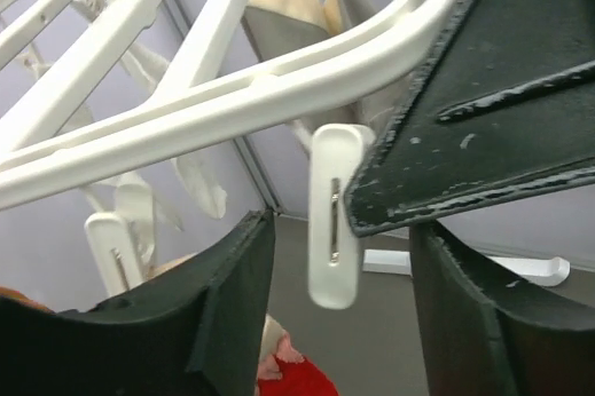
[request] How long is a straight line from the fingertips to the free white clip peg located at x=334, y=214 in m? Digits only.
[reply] 0.032
